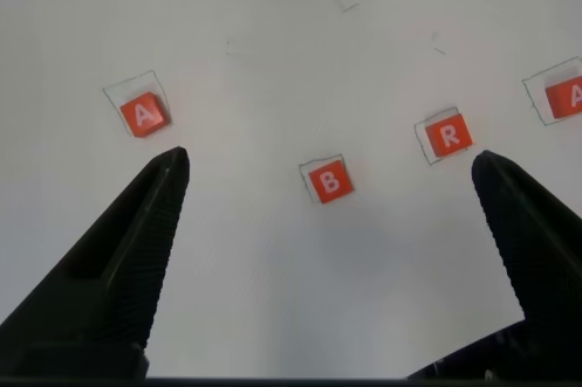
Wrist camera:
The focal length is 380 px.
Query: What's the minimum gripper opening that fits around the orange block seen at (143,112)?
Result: roughly 3.2 cm
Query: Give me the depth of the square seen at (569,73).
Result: roughly 34.0 cm
